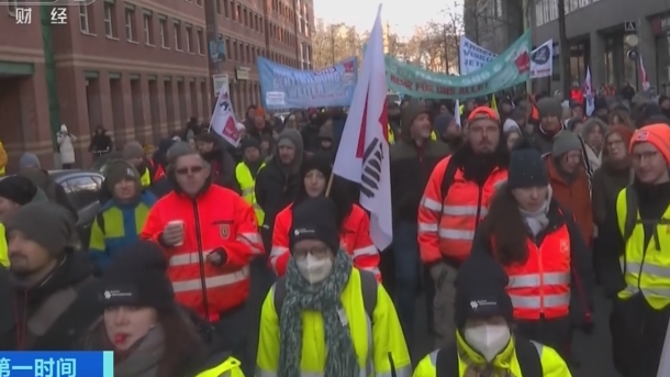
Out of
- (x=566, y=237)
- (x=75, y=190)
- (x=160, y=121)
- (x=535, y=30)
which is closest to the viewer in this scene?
(x=566, y=237)

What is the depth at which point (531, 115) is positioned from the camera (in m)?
12.9

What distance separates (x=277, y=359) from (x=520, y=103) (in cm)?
1181

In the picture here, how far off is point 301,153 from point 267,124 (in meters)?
6.99

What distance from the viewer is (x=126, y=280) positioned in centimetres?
274

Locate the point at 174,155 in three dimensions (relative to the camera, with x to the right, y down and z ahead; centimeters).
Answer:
(-100, -21, 525)

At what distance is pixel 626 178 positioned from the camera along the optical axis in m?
6.17

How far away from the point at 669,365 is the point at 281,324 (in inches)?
61.5

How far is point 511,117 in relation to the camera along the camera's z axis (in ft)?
41.9

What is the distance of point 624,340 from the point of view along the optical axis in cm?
446

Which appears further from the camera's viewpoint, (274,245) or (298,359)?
(274,245)

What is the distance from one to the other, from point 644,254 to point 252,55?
6432 centimetres

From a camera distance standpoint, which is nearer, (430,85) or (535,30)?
(430,85)

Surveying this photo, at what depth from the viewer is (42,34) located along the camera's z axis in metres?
28.2

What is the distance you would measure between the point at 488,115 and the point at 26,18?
24.1 m

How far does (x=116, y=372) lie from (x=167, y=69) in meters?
40.1

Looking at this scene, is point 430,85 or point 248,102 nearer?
point 430,85

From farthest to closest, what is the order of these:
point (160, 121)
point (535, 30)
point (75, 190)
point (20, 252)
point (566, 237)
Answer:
point (535, 30), point (160, 121), point (75, 190), point (566, 237), point (20, 252)

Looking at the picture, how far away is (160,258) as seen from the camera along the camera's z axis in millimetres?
2857

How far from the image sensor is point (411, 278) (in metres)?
6.77

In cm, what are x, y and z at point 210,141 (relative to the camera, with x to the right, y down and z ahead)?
(-145, -55, 980)

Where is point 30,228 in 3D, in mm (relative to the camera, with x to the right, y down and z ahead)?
(-1251, 162, 3492)

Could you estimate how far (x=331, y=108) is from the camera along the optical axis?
651 inches
